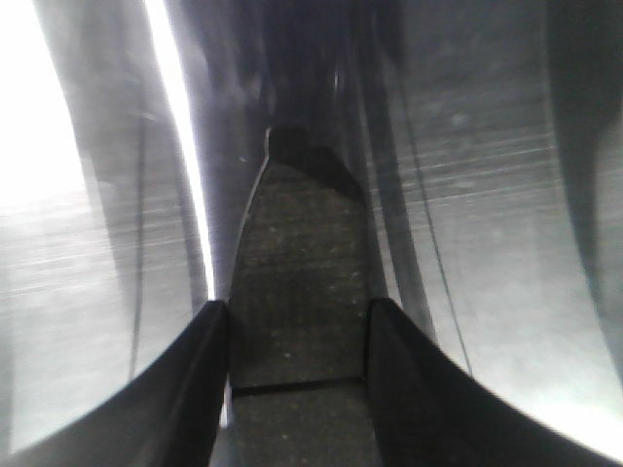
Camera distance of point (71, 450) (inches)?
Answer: 2.4 inches
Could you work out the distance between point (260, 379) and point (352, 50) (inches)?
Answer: 3.9 inches
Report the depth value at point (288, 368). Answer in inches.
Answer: 4.4 inches
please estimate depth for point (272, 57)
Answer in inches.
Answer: 5.8 inches
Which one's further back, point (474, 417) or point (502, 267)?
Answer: point (502, 267)
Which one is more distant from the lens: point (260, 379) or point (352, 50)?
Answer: point (352, 50)
